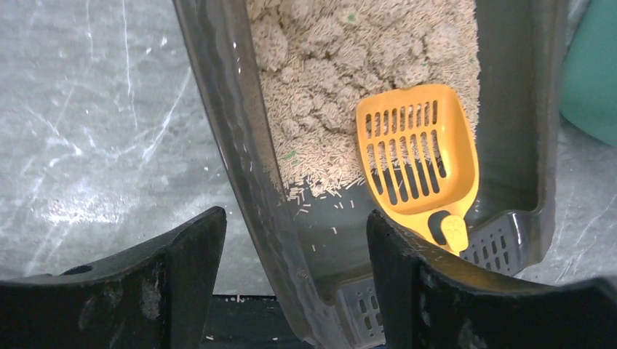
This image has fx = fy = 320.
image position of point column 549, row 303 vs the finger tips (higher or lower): lower
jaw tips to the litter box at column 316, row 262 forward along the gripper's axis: 4.8 centimetres
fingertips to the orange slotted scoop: 18.0 centimetres
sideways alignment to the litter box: 1.4 centimetres right
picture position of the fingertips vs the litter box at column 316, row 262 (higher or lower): higher
